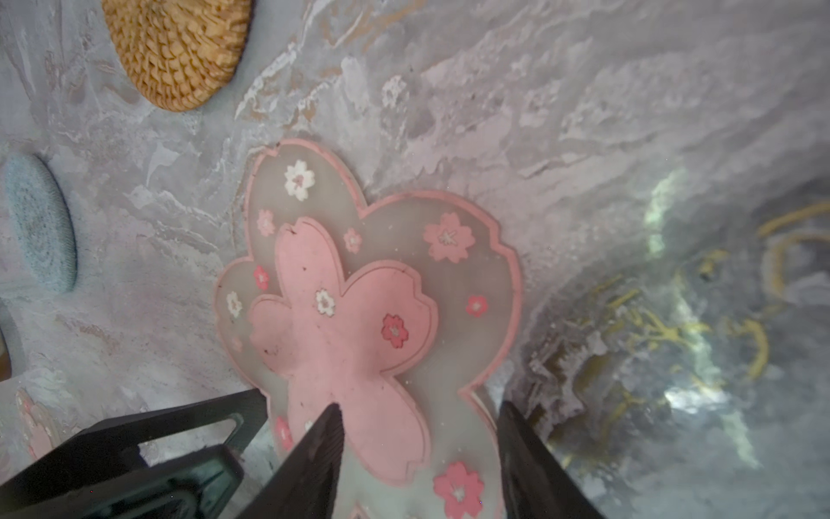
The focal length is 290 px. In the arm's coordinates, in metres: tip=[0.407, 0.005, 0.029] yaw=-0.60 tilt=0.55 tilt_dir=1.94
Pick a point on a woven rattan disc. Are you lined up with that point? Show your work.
Woven rattan disc: pixel (180, 40)
Going straight down, the gripper lands at: (427, 399)
Error right in the picture ≈ -0.111 m
Error up in the picture ≈ 0.127 m
Picture right, in the arm's axes = (cos(yaw), sin(yaw)) = (cos(-0.60), sin(-0.60)) = (0.825, -0.565)
Picture up, in the arm's axes = (-sin(yaw), cos(yaw)) = (0.565, 0.825)
Move = error right · picture right + error up · picture up = -0.111 · (0.825, -0.565) + 0.127 · (0.565, 0.825) = (-0.020, 0.167) m
New position = tip + move = (0.407, 0.005) + (-0.020, 0.167) = (0.387, 0.172) m
Length of the move = √((-0.020)² + 0.167²) = 0.168 m
Lined up (within 0.02 m)? 0.168 ≥ 0.02, so no
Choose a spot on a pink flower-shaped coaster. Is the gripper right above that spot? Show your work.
Pink flower-shaped coaster: pixel (367, 305)
Going straight down, the gripper lands at: (427, 399)
Error right in the picture ≈ -0.023 m
Error up in the picture ≈ 0.030 m
Picture right, in the arm's axes = (cos(yaw), sin(yaw)) = (cos(-0.60), sin(-0.60)) = (0.825, -0.565)
Picture up, in the arm's axes = (-sin(yaw), cos(yaw)) = (0.565, 0.825)
Move = error right · picture right + error up · picture up = -0.023 · (0.825, -0.565) + 0.030 · (0.565, 0.825) = (-0.002, 0.038) m
New position = tip + move = (0.407, 0.005) + (-0.002, 0.038) = (0.405, 0.043) m
Length of the move = √((-0.002)² + 0.038²) = 0.038 m
Lined up (within 0.02 m)? 0.038 ≥ 0.02, so no
